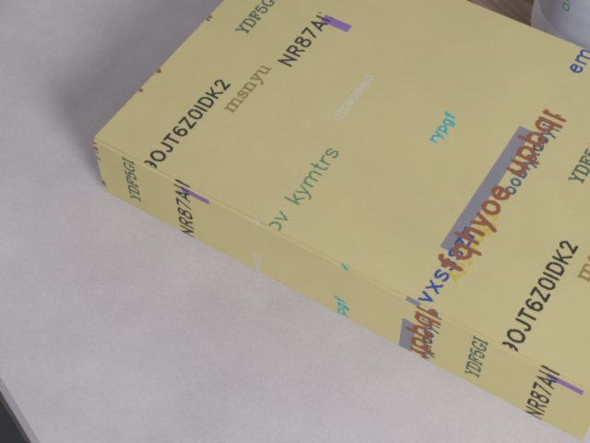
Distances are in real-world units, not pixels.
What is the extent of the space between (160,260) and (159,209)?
1.7 centimetres

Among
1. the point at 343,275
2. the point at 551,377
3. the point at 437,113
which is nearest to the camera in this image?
the point at 551,377

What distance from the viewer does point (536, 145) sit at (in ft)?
1.176

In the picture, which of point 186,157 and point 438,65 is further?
point 438,65

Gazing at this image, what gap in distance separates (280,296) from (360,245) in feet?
0.121

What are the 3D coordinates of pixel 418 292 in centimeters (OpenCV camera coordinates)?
(3.6, 2.0, 32.6)

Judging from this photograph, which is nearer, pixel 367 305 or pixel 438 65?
pixel 367 305

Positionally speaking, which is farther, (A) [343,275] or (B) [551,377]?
(A) [343,275]

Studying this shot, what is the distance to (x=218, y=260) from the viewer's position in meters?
0.366

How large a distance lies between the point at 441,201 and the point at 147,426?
11.2 cm

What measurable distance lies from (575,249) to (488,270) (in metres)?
0.028

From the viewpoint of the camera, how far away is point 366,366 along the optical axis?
0.343 metres

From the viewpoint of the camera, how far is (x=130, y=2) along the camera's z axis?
1.435 ft

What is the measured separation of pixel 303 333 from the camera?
0.350 metres

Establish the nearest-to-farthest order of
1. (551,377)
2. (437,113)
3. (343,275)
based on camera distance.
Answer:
1. (551,377)
2. (343,275)
3. (437,113)

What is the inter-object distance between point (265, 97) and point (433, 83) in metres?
0.056

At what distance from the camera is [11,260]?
0.367 meters

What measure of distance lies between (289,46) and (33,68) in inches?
3.94

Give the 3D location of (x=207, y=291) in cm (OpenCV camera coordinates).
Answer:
(-2.8, 2.2, 35.9)

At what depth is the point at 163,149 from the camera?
0.358 meters

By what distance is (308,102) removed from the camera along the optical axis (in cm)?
36.9

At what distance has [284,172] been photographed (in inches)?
13.88

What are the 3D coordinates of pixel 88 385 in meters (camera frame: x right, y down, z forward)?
(-0.062, 0.049, 0.340)
